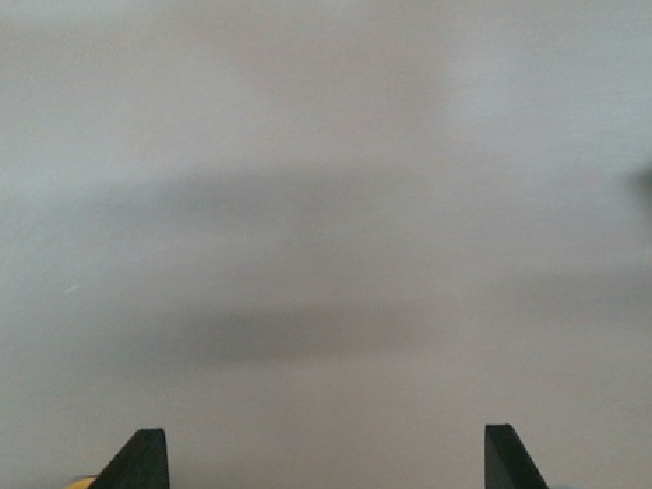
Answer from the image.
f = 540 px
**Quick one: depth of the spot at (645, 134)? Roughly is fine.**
30 centimeters

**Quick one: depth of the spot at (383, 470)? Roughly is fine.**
36 centimeters

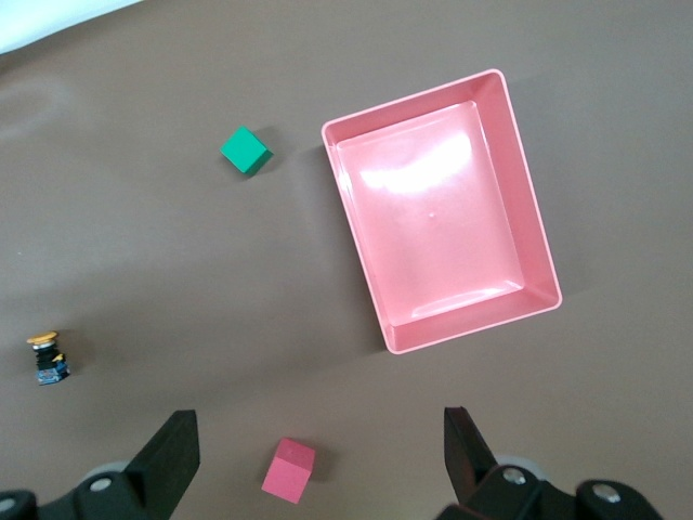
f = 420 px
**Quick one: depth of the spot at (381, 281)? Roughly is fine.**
66 centimeters

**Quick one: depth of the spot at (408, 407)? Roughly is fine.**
68 centimeters

